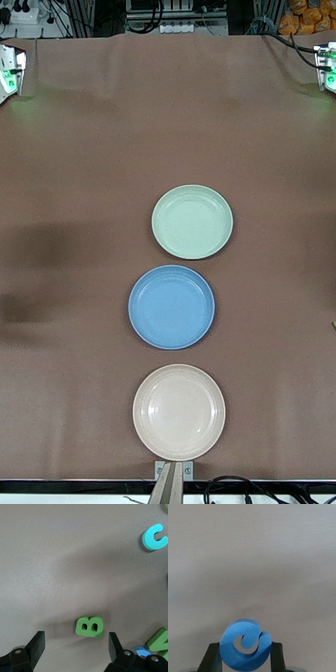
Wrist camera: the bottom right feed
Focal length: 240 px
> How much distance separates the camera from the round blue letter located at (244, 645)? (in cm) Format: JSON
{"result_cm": 15.2}
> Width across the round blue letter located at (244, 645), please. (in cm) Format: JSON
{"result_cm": 3.1}
